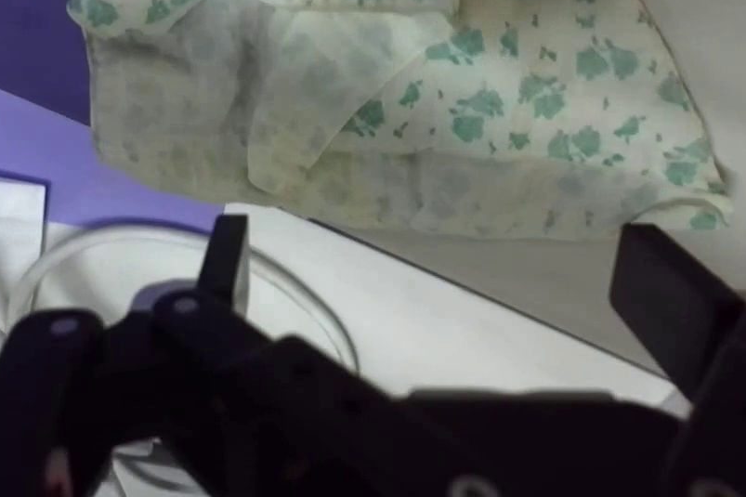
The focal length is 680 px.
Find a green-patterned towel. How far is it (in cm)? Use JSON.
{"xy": [380, 58], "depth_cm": 30.9}
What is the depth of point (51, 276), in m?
0.352
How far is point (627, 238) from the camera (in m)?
0.155
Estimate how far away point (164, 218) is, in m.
0.341
